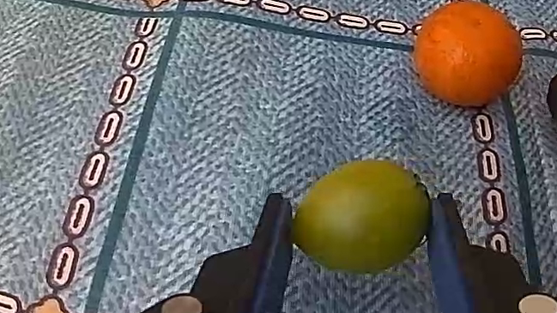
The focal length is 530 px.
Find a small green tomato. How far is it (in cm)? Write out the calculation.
Position in the image: (362, 215)
Edge pixels: (294, 216), (429, 216)
Span in the image = 429 − 294 = 135 px
True span ≈ 3.1 cm
Distance = focal length × true span / span in the image = 530 × 3.1 / 135 = 12.2 cm
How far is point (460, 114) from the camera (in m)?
0.19
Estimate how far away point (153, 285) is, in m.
0.13
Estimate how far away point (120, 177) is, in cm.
14.9
